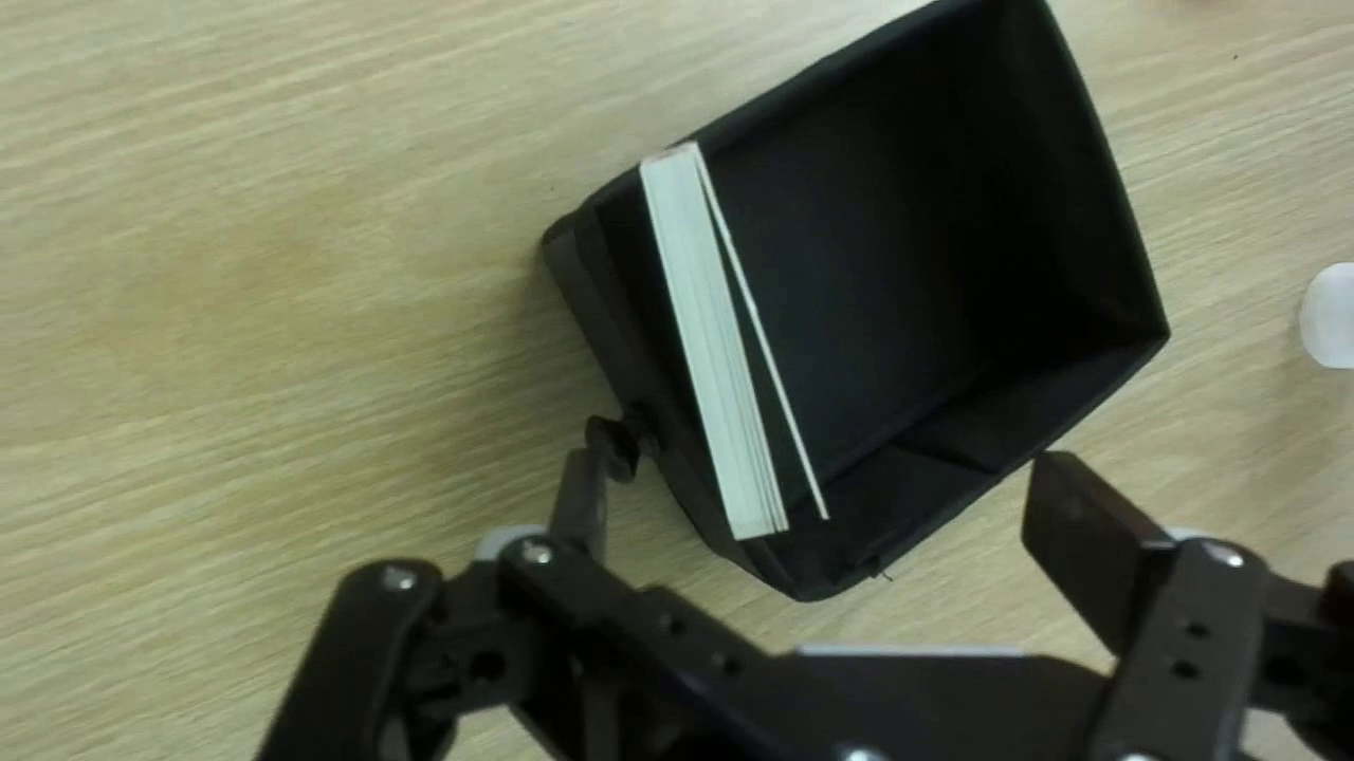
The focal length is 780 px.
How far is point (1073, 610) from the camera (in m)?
0.35
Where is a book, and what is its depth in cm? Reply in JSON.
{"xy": [693, 239], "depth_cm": 16.7}
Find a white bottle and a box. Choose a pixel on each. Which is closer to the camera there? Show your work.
White bottle: pixel (1323, 313), depth ≈ 37.1 cm
Box: pixel (918, 186), depth ≈ 29.8 cm
Depths: 29.8 < 37.1
Closer to the camera: box
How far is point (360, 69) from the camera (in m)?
0.24
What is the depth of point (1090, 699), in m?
0.09
